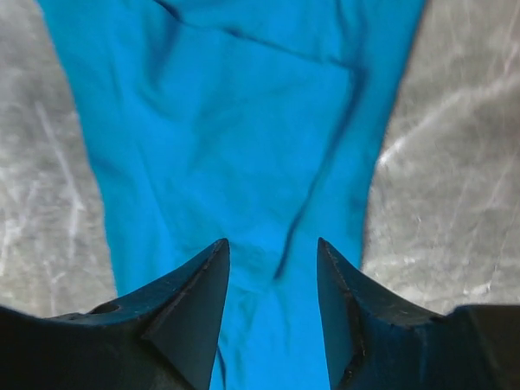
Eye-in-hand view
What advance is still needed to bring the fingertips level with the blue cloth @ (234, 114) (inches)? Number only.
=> 4.8
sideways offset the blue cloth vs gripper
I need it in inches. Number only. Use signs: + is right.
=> -1.2
